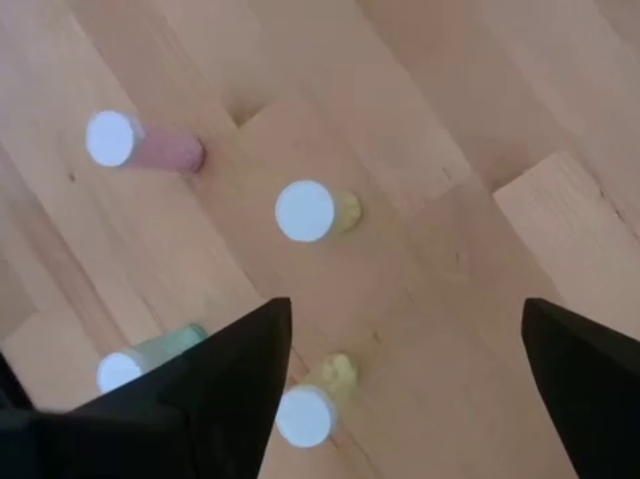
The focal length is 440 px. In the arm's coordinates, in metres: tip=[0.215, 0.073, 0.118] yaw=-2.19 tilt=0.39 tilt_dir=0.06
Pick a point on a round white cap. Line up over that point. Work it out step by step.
Round white cap: pixel (114, 132)
Where the gripper would land: (454, 261)
Error right in the image ≈ -0.151 m
Error up in the image ≈ 0.062 m
Image right, in the arm's axes = (cos(yaw), sin(yaw)) = (cos(-2.19), sin(-2.19)) = (-0.580, -0.814)
Image up, in the arm's axes = (-sin(yaw), cos(yaw)) = (0.814, -0.580)
Move = error right · image right + error up · image up = -0.151 · (-0.580, -0.814) + 0.062 · (0.814, -0.580) = (0.138, 0.087) m
Target = tip + move = (0.215, 0.073) + (0.138, 0.087) = (0.353, 0.160) m
Length of the move = √(0.138² + 0.087²) = 0.163 m
Lined up before moving (within 0.02 m)? 0.163 ≥ 0.02, so no
